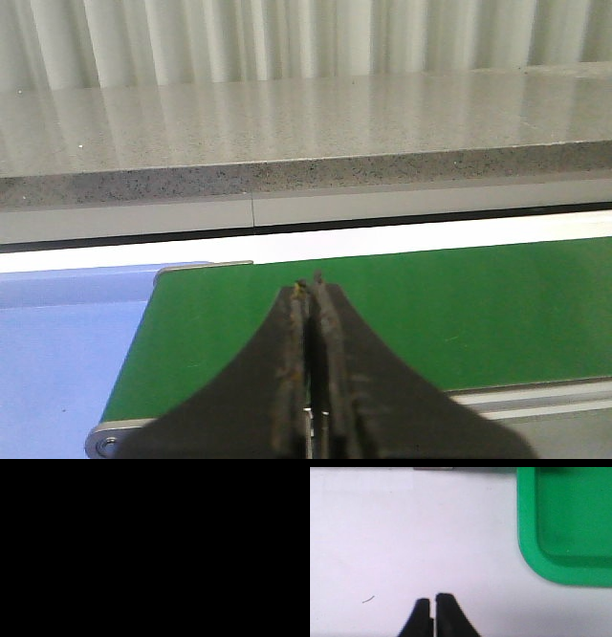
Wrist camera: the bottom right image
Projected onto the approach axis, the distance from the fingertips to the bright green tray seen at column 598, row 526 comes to 18.2 centimeters.
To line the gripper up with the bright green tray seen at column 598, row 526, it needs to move 13.5 centimeters to the right.
